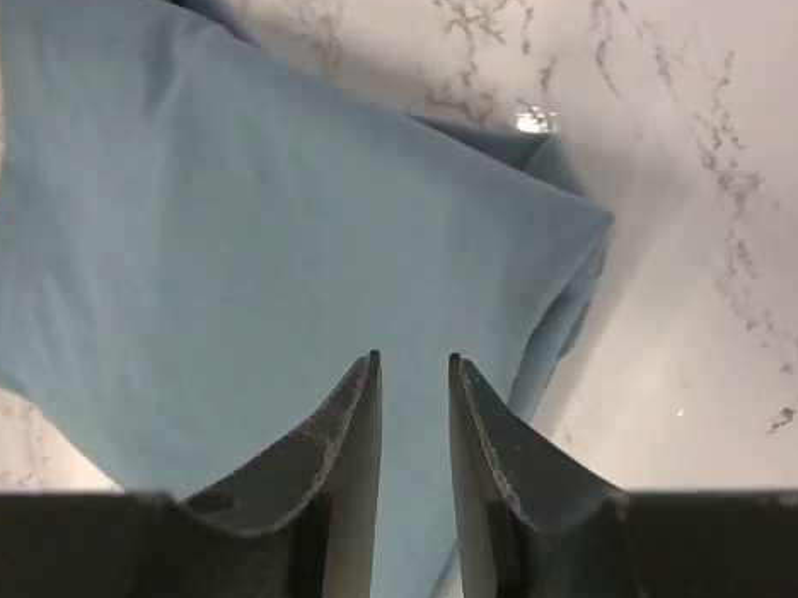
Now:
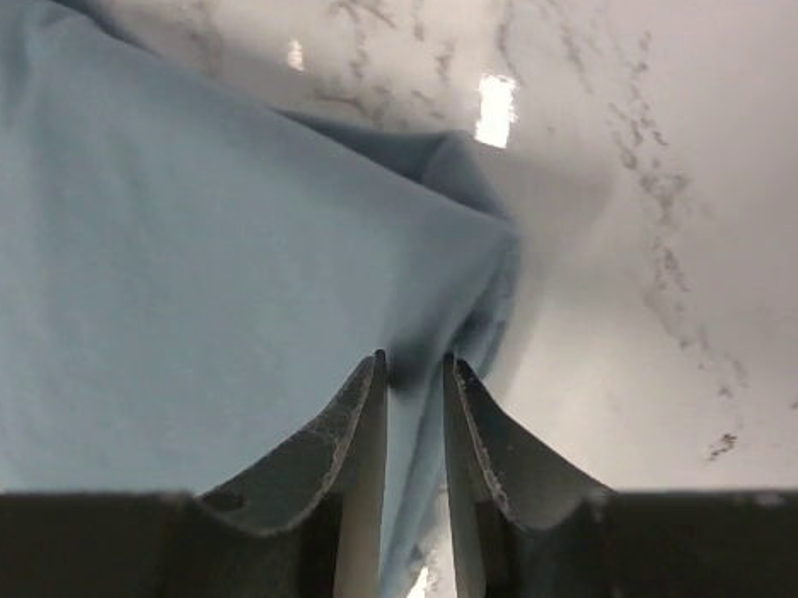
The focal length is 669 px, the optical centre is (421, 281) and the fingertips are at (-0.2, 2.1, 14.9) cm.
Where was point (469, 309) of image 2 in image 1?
[565, 282]
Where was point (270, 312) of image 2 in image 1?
[379, 291]
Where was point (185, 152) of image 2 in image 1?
[311, 143]
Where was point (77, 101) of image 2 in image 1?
[218, 98]
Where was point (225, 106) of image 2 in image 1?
[351, 105]
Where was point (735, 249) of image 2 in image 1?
out of view
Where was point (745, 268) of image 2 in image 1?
out of view
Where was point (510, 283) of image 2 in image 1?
[602, 263]
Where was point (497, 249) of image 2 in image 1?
[594, 231]
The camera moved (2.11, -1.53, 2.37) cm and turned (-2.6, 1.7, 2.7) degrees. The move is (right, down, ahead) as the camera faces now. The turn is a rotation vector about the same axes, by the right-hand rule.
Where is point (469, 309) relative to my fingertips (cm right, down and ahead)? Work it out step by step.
Same point in image 1: (565, 282)
Lens distortion: small
Without the rotation = (565, 282) rotated by (2.6, -1.7, -2.7) degrees = (544, 245)
Disparity in x = 544 - 469 = 75 px
Pixels from centre = 544 - 421 = 123 px
Depth = (focal length * move right - pixels from centre * move ahead) / disparity = (669 * 2.11 - 123 * 2.37) / 75 = (1411.59 - 291.51) / 75 = 1120.08 / 75 = 14.9 cm
Right of the camera = (x - centre x) * depth / focal length = (469 - 421) * 14.9 / 669 = 1.1 cm
Down from the camera = (y - centre y) * depth / focal length = (309 - 281) * 14.9 / 669 = 0.6 cm
Offset = (right, down, depth) - fingertips = (1.1, 0.6, 14.9) - (-0.2, 2.1, 14.9) = (1.3, -1.5, 0.0) cm
Between the fingers? maybe
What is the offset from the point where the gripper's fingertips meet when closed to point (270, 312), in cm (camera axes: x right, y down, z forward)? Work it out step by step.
Same point in image 1: (379, 291)
Lens distortion: small
Without the rotation = (379, 291) rotated by (2.6, -1.7, -2.7) degrees = (359, 263)
Disparity in x = 359 - 270 = 89 px
Pixels from centre = 359 - 421 = -62 px
Depth = (focal length * move right - pixels from centre * move ahead) / disparity = (669 * 2.11 - (-62) * 2.37) / 89 = (1411.59 - (-146.94)) / 89 = 1558.53 / 89 = 17.5 cm
Right of the camera = (x - centre x) * depth / focal length = (270 - 421) * 17.5 / 669 = -3.9 cm
Down from the camera = (y - centre y) * depth / focal length = (312 - 281) * 17.5 / 669 = 0.8 cm
Offset = (right, down, depth) - fingertips = (-3.9, 0.8, 17.5) - (-0.2, 2.1, 14.9) = (-3.7, -1.3, 2.6) cm
Between the fingers? no
